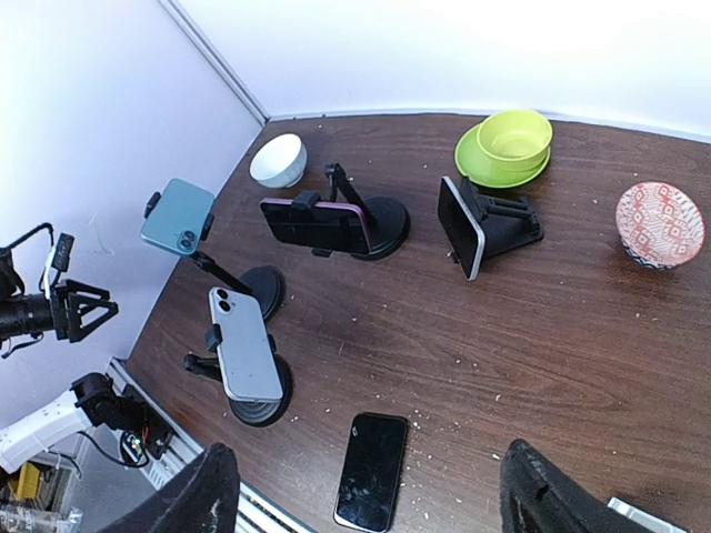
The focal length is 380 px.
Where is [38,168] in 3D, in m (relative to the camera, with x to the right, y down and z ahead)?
(-0.627, -0.186, 0.528)

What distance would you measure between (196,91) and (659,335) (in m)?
1.003

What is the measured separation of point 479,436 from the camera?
38.0 cm

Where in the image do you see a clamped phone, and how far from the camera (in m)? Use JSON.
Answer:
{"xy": [318, 221], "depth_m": 0.436}

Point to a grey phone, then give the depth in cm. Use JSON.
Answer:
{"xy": [246, 347], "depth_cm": 39.9}

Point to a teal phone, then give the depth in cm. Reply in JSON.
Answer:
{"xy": [178, 217], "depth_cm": 43.1}

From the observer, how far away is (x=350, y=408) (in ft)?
1.514

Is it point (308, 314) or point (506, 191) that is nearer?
point (506, 191)

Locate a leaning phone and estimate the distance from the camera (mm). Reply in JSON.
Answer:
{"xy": [460, 229], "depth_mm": 458}

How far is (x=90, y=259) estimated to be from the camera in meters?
0.665

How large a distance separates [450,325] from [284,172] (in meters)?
0.408

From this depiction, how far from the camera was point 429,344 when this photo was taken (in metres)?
0.461

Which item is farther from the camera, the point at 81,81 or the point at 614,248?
the point at 81,81

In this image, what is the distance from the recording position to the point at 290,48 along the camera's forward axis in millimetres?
689

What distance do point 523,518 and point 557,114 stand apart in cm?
64.2

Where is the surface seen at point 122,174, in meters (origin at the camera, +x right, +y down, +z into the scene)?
(-0.518, -0.193, 0.692)

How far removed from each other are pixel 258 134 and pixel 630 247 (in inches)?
33.63

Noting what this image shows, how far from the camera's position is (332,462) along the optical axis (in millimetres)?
433

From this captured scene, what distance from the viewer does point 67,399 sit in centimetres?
47.1

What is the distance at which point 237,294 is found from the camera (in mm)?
445

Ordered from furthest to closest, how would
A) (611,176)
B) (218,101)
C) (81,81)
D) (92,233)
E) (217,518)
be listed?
(218,101) → (92,233) → (81,81) → (611,176) → (217,518)
